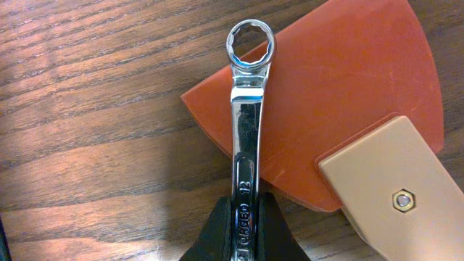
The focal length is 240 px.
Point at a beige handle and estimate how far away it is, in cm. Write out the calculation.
Pixel: (387, 163)
Edge pixels: (358, 231), (449, 176)
Size in the image = √((449 − 358)² + (231 − 176)²) = 106 px
Physical size ≈ 3.5 cm
Depth = focal length × physical size ÷ size in the image = 240 × 3.5 ÷ 106 = 7.9 cm
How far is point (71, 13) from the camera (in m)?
0.109
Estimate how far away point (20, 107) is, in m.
0.110
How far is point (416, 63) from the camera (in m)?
0.085
